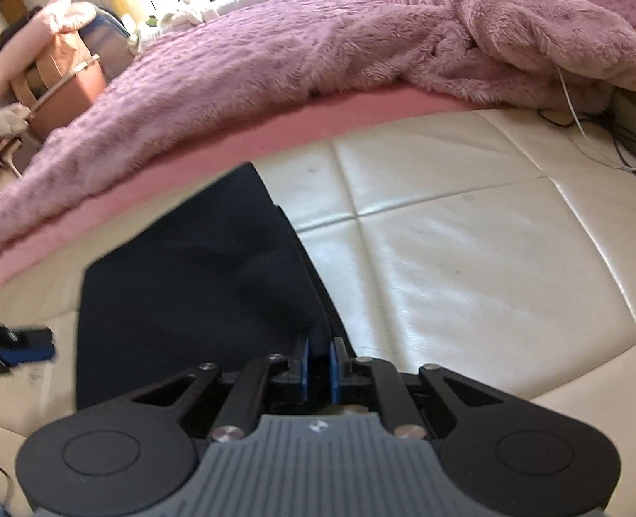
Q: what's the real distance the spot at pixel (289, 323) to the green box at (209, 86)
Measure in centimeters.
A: The camera can't see the green box from here.
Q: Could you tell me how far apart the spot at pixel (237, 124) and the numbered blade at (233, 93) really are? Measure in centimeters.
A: I don't see any numbered blade in this image.
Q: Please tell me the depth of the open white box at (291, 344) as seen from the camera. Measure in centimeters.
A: I don't see the open white box anywhere in the frame.
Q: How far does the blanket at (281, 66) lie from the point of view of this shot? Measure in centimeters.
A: Looks like 37.0 cm.
